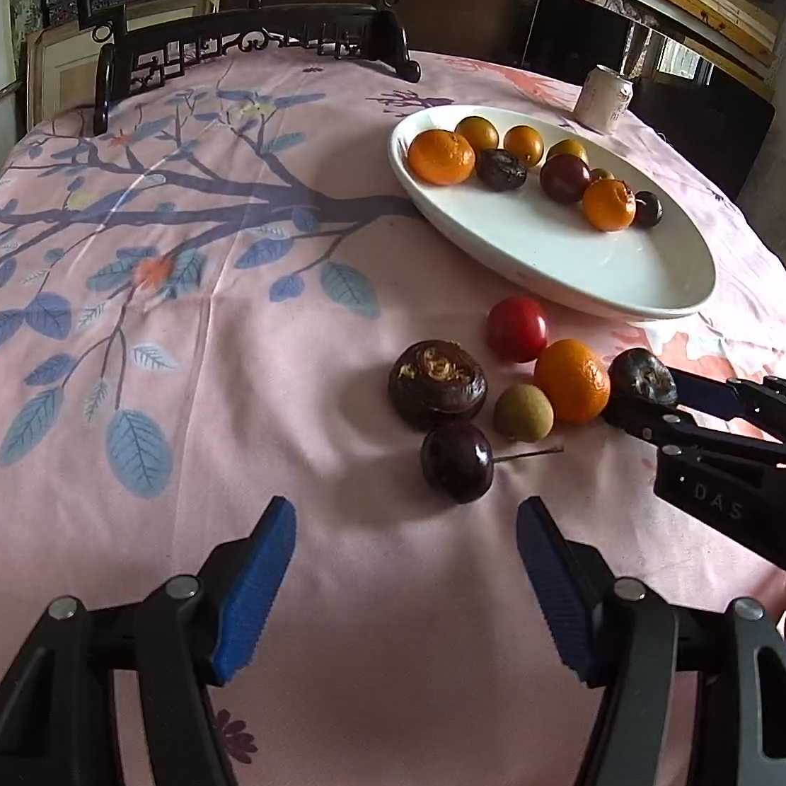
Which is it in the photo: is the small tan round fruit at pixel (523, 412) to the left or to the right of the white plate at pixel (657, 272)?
Left
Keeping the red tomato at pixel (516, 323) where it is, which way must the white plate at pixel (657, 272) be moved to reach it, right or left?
Left
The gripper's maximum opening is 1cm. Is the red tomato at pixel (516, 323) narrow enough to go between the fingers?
No
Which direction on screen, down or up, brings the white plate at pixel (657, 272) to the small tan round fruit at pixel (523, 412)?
Down
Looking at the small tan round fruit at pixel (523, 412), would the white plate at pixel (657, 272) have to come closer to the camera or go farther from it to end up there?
Closer
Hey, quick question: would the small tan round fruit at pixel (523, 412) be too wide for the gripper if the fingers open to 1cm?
Yes
